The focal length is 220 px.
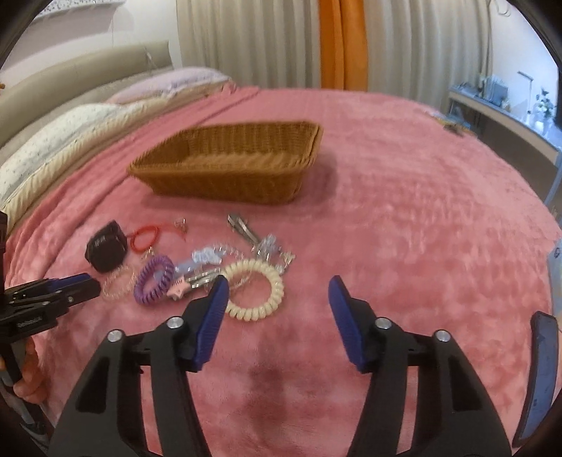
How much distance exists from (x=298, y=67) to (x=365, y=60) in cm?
60.3

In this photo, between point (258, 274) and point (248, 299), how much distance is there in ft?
0.090

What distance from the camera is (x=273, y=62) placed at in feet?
5.009

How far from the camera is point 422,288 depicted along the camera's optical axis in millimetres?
159

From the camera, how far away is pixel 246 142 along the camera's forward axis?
371 mm

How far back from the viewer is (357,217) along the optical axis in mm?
236

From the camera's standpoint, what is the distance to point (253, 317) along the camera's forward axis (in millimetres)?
154

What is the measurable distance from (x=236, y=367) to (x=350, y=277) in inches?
4.69

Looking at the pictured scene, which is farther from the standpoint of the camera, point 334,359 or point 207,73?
point 207,73

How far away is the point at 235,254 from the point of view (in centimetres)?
20.9

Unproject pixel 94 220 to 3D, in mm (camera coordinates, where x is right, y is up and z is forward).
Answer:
(-325, 15, 276)

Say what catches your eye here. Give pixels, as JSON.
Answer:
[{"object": "dark phone", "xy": [541, 380]}]

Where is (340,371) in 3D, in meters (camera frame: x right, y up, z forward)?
(0.041, -0.097, 0.121)

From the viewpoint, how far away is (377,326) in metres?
0.072

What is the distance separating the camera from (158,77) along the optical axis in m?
0.769

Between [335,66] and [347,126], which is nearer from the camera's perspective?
[347,126]

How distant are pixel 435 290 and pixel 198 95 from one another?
3.963 ft

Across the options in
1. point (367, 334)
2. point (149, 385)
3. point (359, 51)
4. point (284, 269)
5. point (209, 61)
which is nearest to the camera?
point (367, 334)
